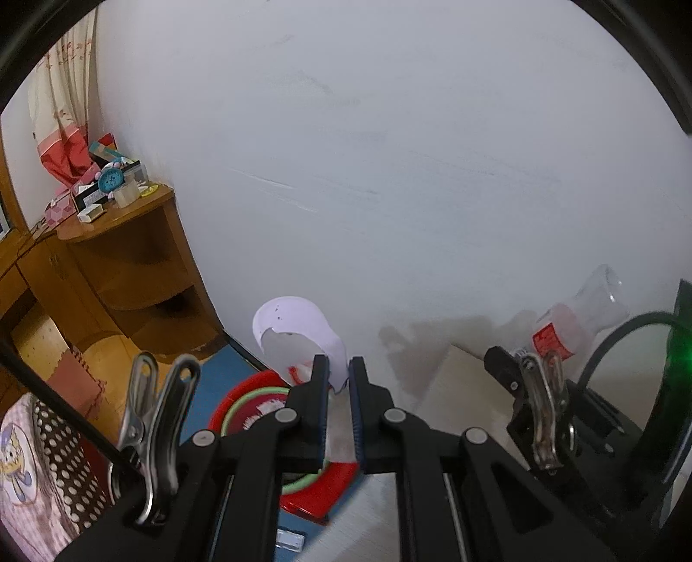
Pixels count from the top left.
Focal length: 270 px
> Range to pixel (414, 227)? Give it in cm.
It's about 32.1 cm away.
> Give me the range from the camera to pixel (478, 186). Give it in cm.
24.0 cm, roughly.
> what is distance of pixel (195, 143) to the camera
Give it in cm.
I'd estimate 49.4 cm.
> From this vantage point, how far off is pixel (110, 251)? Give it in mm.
872 mm, roughly.
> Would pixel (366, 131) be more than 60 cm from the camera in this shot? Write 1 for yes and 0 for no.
0
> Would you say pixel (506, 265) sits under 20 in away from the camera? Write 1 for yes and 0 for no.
1
